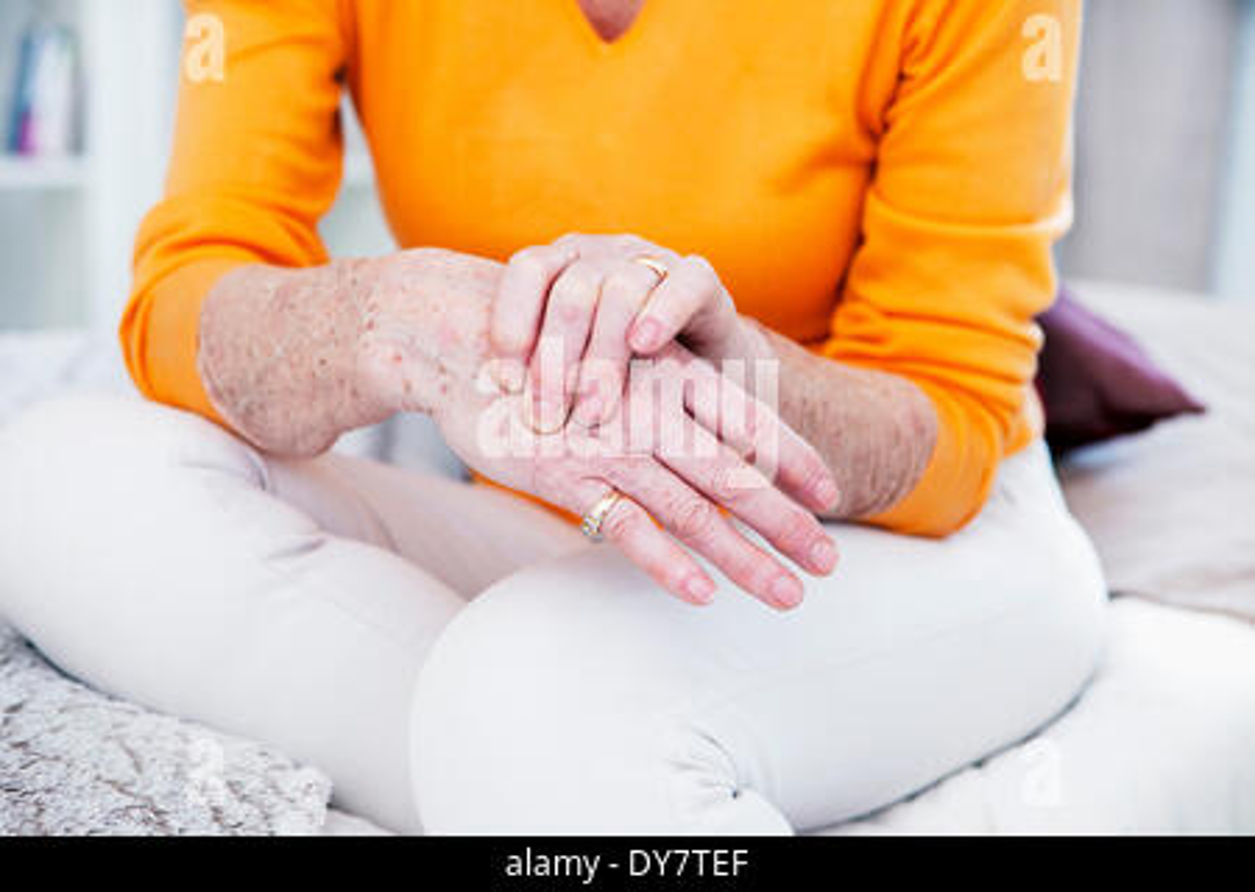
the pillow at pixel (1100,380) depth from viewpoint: 1.70 metres
